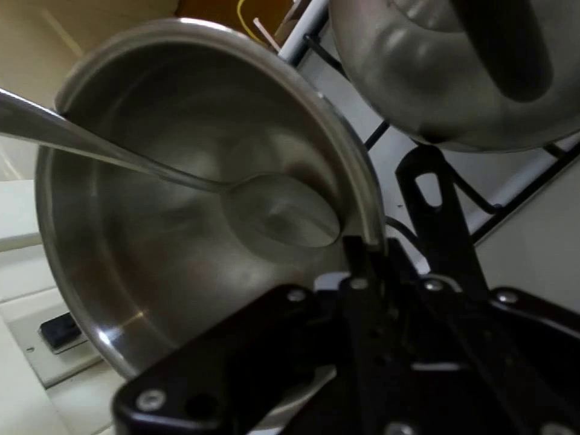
pixel (179, 241)/pixel (63, 133) closer to camera - pixel (63, 133)
range to pixel (452, 104) - 9.4 inches
camera depth of pixel (191, 203) - 10.2 inches
pixel (120, 272) distance to camera - 9.8 inches
pixel (96, 325) camera range - 9.2 inches
depth at pixel (226, 143) - 9.2 inches
